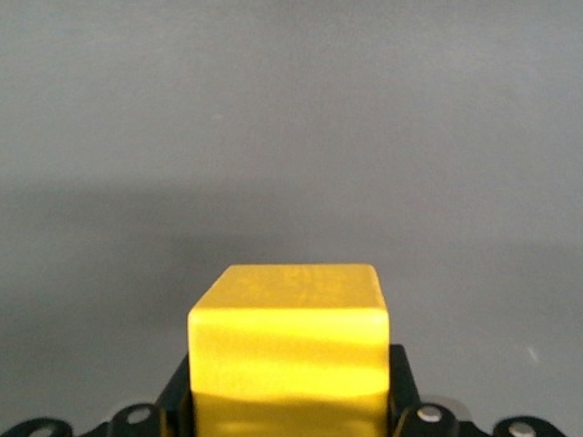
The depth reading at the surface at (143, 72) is 0.335 m.
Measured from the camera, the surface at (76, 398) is 0.399 m away.
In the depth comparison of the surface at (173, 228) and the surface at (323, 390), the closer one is the surface at (323, 390).
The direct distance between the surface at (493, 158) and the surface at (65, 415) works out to 0.374 m.
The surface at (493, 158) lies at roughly 0.334 m from the camera.
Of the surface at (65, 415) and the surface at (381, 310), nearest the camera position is the surface at (381, 310).
